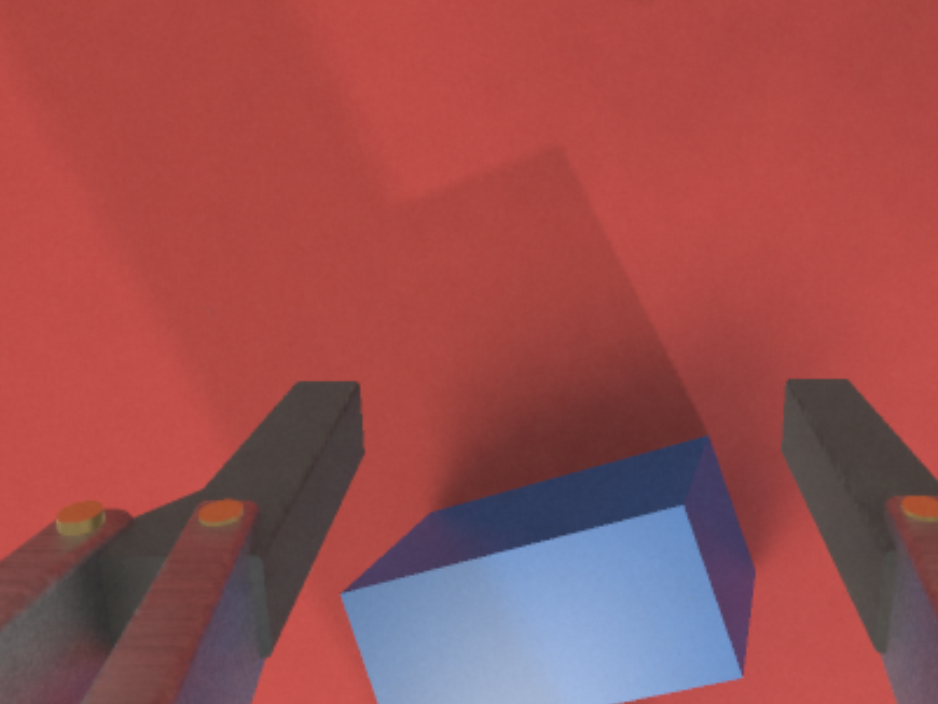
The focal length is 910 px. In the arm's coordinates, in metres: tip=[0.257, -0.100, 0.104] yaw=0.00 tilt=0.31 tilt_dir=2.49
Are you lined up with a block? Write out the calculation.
Block: at (557, 597)
Going straight down, the gripper lands at: (644, 343)
Gap right in the picture ≈ -0.009 m
Gap up in the picture ≈ -0.039 m
Picture right, in the arm's axes = (cos(yaw), sin(yaw)) = (cos(0.00), sin(0.00)) = (1.000, 0.000)
Picture up, in the arm's axes = (-sin(yaw), cos(yaw)) = (0.000, 1.000)
Move = gap right × picture right + gap up × picture up = -0.009 × (1.000, 0.000) + (-0.039) × (0.000, 1.000) = (-0.009, -0.039) m
Goal = tip + move = (0.257, -0.100) + (-0.009, -0.039) = (0.248, -0.139) m
Distance to move = √((-0.009)² + (-0.039)²) = 0.040 m
Lined up (within 0.02 m)? 0.040 ≥ 0.02, so no
